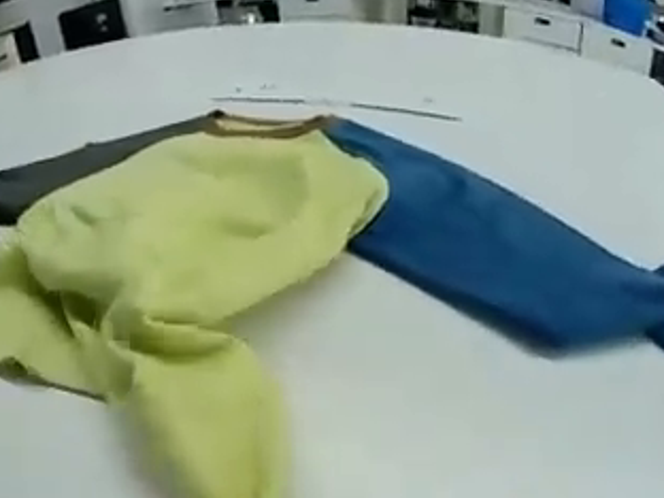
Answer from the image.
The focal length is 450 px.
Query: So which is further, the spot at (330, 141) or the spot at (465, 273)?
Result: spot at (330, 141)
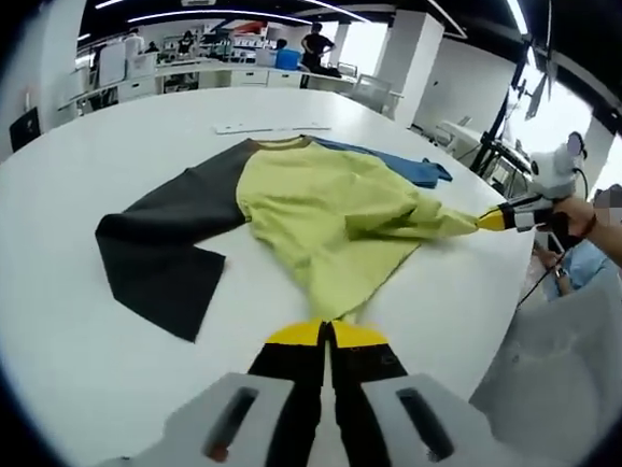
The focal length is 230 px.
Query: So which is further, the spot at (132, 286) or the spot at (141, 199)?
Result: spot at (141, 199)
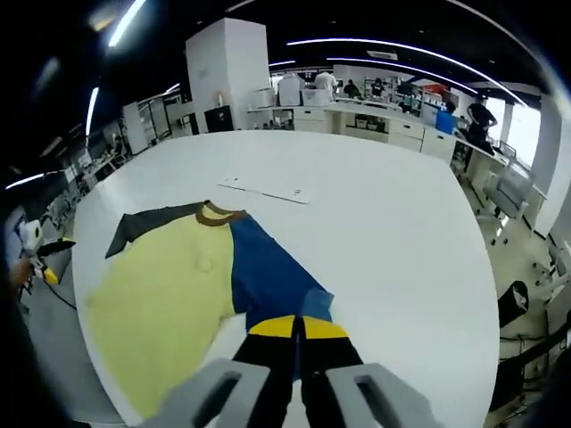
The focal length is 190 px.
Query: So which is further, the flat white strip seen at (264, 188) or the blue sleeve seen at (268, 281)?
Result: flat white strip
